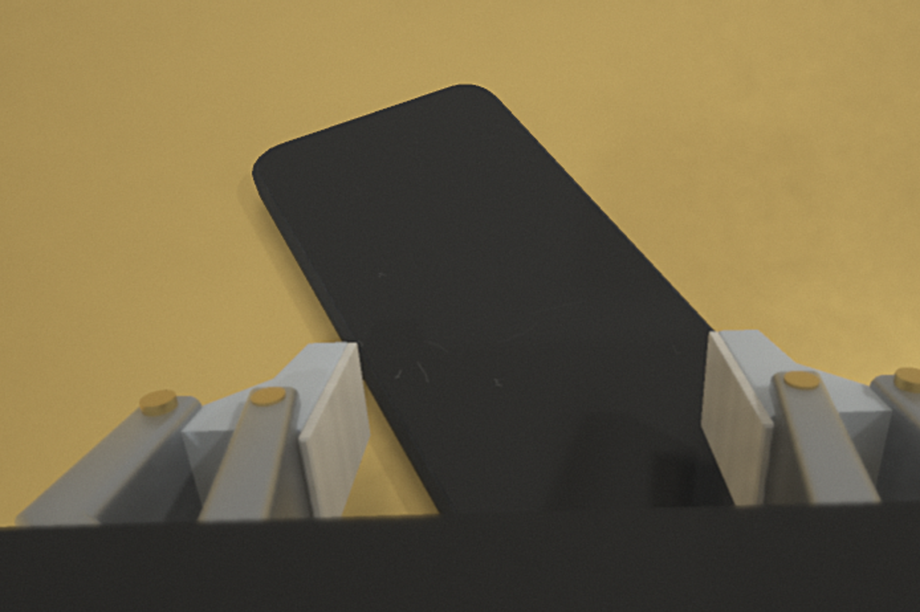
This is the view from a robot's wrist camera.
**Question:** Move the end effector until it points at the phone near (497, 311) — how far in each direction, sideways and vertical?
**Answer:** Left: 0.3 in and up: 0.0 in

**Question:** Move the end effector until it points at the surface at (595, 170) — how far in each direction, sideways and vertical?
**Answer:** Right: 0.7 in and up: 0.8 in

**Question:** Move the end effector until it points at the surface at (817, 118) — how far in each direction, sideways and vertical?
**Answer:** Right: 3.3 in and up: 1.2 in

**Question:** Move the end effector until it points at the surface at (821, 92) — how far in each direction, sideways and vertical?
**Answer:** Right: 3.5 in and up: 1.4 in

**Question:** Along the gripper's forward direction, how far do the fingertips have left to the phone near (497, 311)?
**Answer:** 1.2 in

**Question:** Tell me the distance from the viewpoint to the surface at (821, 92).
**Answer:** 8.2 in

